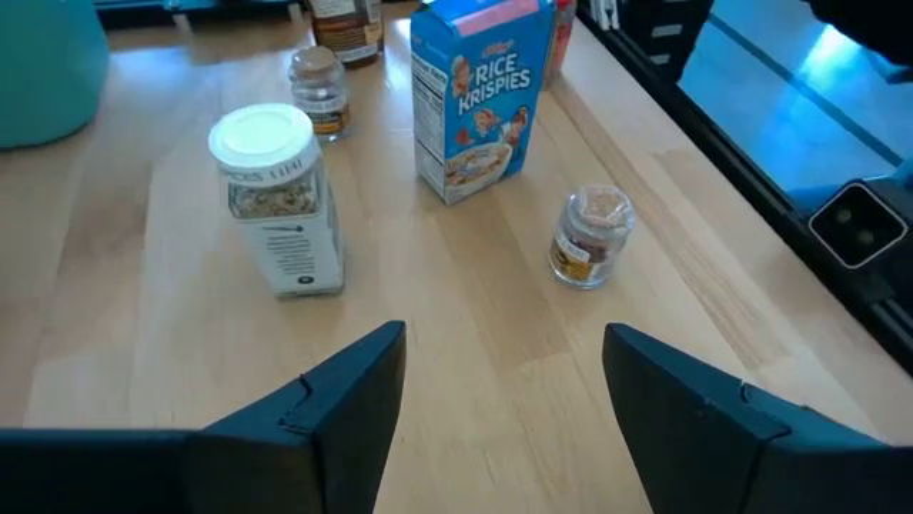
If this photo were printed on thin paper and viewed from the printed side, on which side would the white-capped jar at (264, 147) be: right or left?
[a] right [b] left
[b] left
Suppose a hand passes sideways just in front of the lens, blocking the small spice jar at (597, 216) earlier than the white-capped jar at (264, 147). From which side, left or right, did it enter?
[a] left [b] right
[b] right
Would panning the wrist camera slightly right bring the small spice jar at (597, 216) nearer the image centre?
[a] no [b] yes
[b] yes
